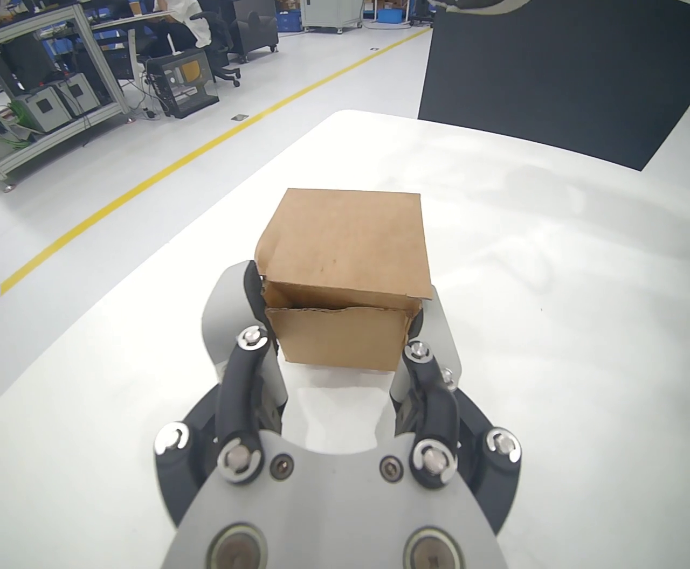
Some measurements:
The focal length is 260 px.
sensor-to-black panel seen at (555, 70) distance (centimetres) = 65
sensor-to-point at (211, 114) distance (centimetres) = 227
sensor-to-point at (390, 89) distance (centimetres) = 255
